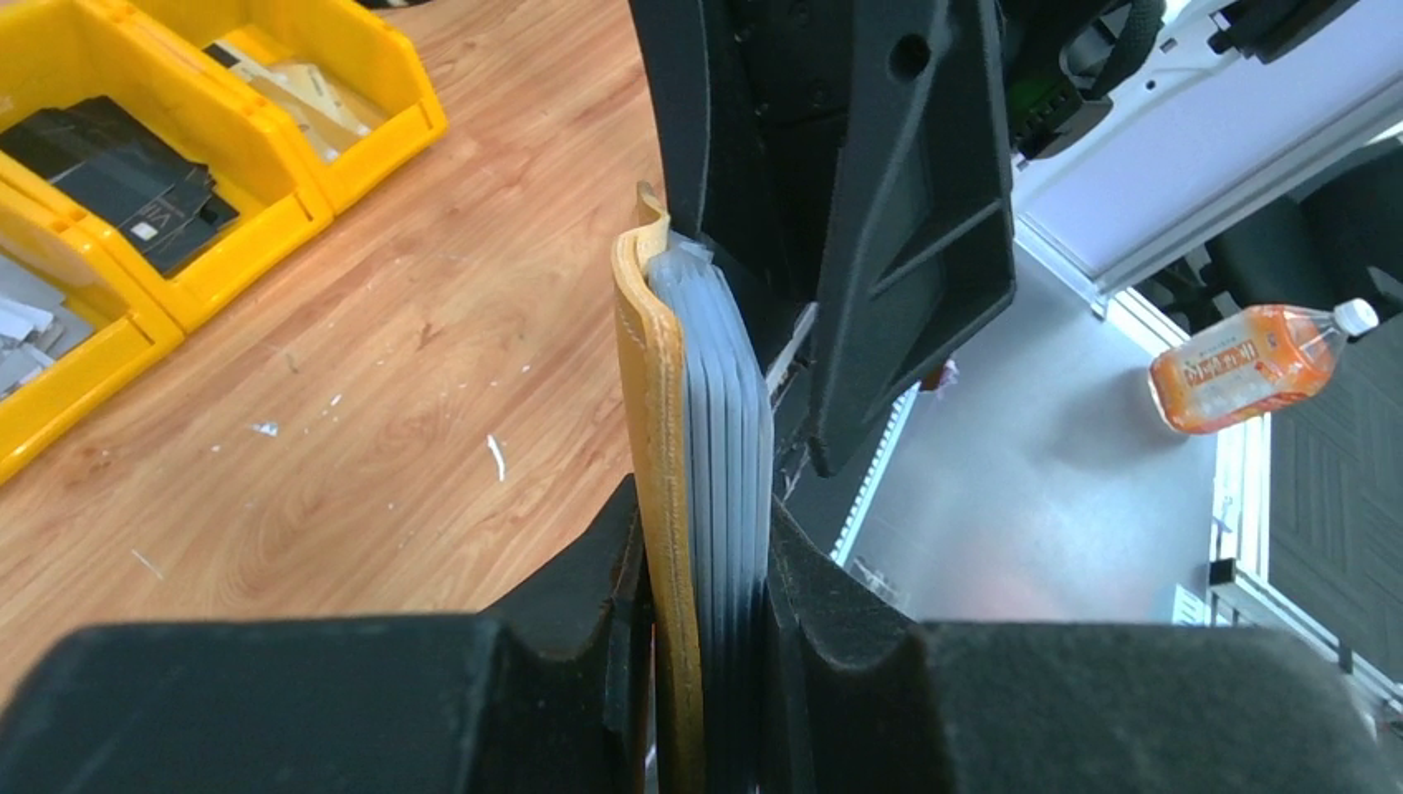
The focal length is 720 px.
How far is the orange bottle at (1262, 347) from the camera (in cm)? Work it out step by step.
Real span ≈ 10.6 cm
Edges: (1248, 308), (1283, 406)
Span in pixels = sqrt((1283 - 1248)^2 + (406 - 308)^2) = 104 px
Depth = focal length * real span / span in pixels = 720 * 10.6 / 104 = 73.4 cm
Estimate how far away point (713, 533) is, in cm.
9.1
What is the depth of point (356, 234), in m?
0.504
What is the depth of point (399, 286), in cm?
50.2
